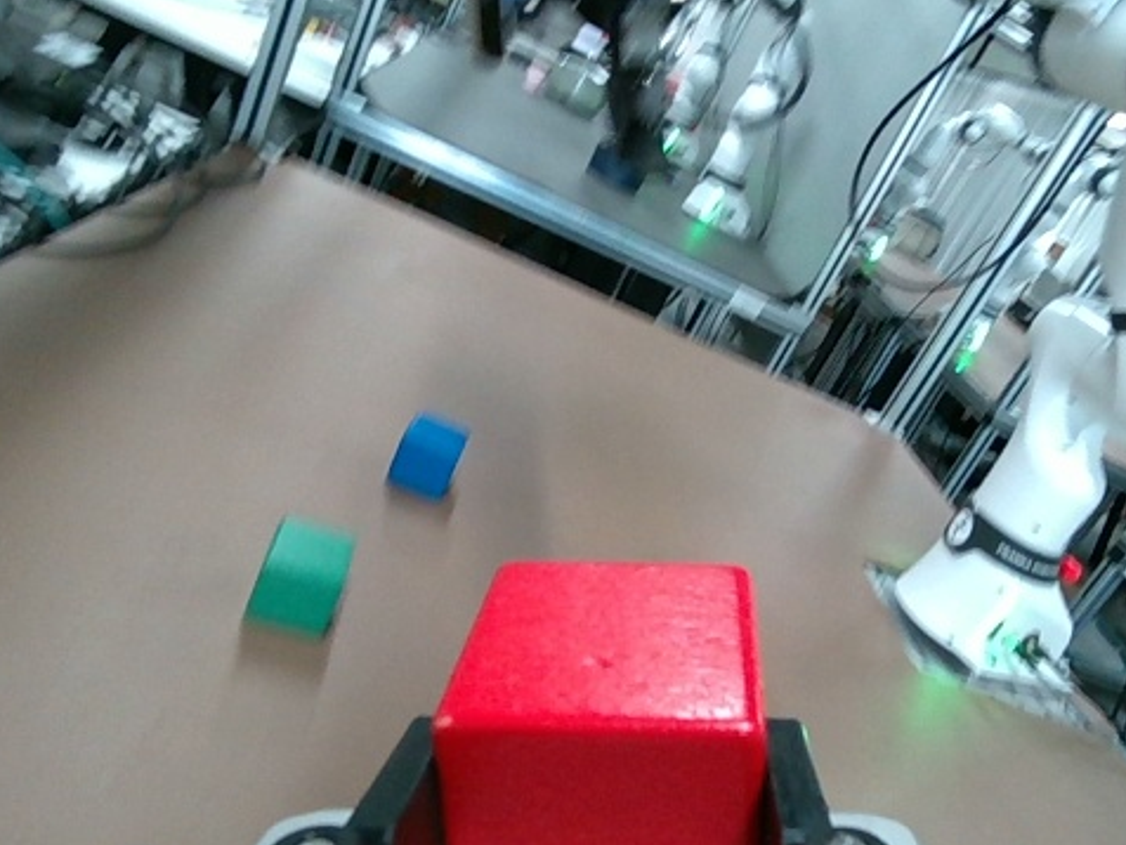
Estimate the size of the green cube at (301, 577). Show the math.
Physical size ≈ 6.7 cm
Opposite edges: (285, 628), (318, 527)
Size in pixels = √((318 − 285)² + (628 − 527)²) = 106 px
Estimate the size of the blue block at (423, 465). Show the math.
Physical size ≈ 6.7 cm
Opposite edges: (413, 492), (441, 419)
Size in pixels = √((441 − 413)² + (492 − 419)²) = 78 px
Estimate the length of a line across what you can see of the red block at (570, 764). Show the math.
Physical size ≈ 4.8 cm
Opposite edges: (440, 764), (766, 764)
Size in pixels = 766 − 440 = 326 px
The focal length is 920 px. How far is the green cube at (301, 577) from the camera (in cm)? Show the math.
Depth = focal length × physical size / size in pixels = 920 × 6.7 / 106 = 58.2 cm
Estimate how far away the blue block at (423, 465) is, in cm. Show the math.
Depth = focal length × physical size / size in pixels = 920 × 6.7 / 78 = 79.0 cm
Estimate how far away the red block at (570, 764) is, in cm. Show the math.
Depth = focal length × physical size / size in pixels = 920 × 4.8 / 326 = 13.5 cm
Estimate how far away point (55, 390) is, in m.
0.69
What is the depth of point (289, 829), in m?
0.12
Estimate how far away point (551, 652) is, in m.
0.15
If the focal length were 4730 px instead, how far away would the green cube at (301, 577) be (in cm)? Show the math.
Depth = focal length × physical size / size in pixels = 4730 × 6.7 / 106 = 299.0 cm
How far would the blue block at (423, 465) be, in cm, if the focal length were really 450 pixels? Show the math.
Depth = focal length × physical size / size in pixels = 450 × 6.7 / 78 = 38.7 cm
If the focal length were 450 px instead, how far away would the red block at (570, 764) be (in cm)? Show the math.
Depth = focal length × physical size / size in pixels = 450 × 4.8 / 326 = 6.6 cm
